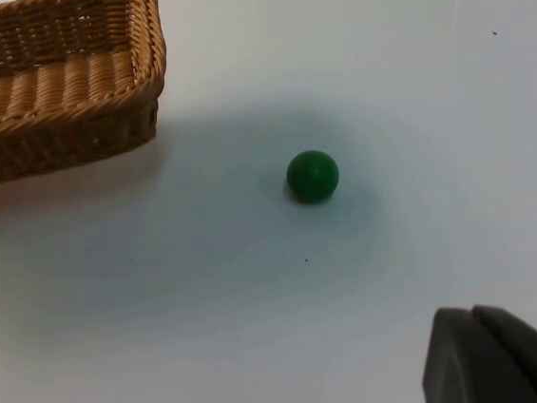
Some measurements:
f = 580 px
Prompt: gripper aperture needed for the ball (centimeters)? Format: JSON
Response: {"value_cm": 4.4}

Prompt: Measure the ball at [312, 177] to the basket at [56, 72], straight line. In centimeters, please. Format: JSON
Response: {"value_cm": 27.2}

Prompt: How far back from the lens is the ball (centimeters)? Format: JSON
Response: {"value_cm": 47.7}

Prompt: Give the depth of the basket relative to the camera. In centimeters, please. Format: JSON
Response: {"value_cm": 56.1}

